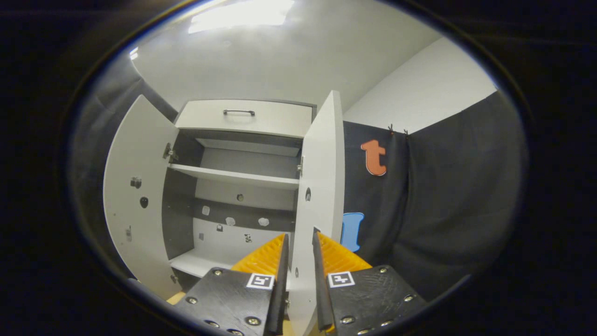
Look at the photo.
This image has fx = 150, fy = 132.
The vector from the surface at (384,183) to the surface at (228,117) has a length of 940 millimetres.
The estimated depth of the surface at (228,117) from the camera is 452 millimetres.
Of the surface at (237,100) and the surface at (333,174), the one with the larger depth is the surface at (237,100).
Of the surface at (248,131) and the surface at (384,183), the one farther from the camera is the surface at (384,183).
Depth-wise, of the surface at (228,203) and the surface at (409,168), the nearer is the surface at (228,203).
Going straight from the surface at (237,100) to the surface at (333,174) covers 506 millimetres.
